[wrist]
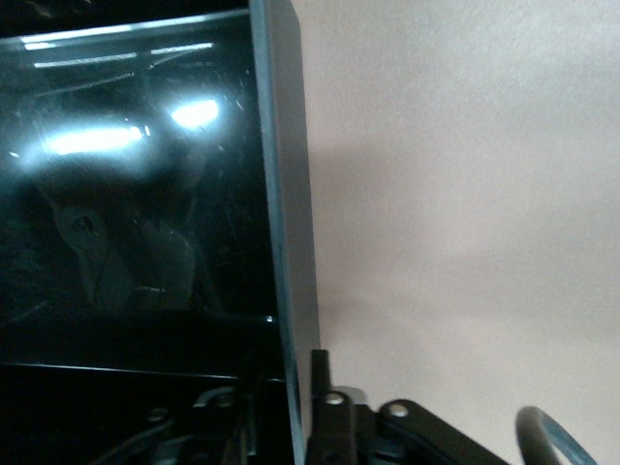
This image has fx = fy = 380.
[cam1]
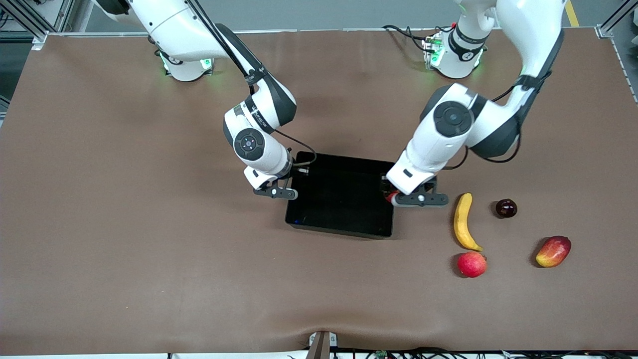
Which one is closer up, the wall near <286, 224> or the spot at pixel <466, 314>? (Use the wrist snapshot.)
The wall near <286, 224>.
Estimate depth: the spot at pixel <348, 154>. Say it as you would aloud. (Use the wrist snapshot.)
Nineteen centimetres.
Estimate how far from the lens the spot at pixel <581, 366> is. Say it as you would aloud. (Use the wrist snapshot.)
Twenty-one centimetres.
